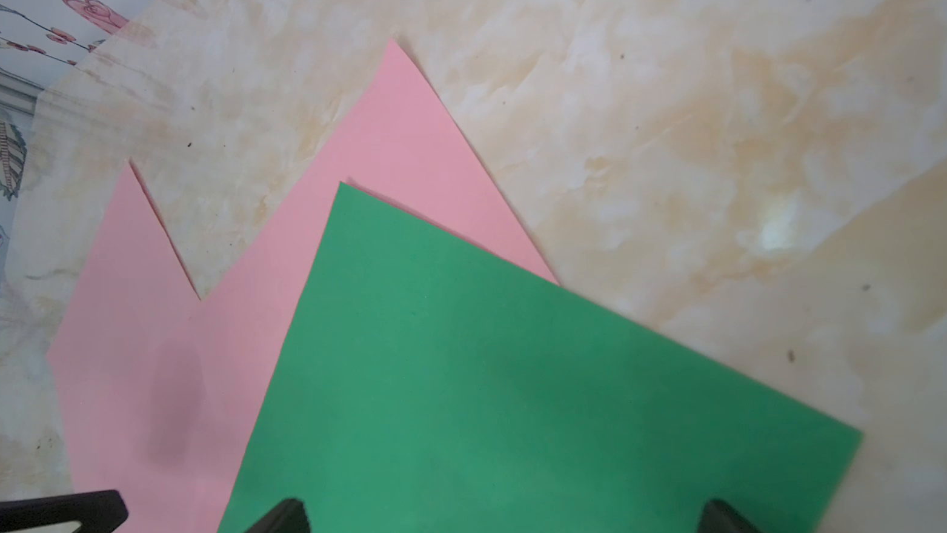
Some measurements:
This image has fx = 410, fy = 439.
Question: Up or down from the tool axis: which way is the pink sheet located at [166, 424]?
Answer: down

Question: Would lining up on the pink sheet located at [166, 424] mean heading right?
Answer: no

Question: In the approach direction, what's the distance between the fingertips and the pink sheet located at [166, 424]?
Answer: about 4.5 inches

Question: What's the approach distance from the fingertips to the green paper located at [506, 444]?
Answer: about 1.2 inches

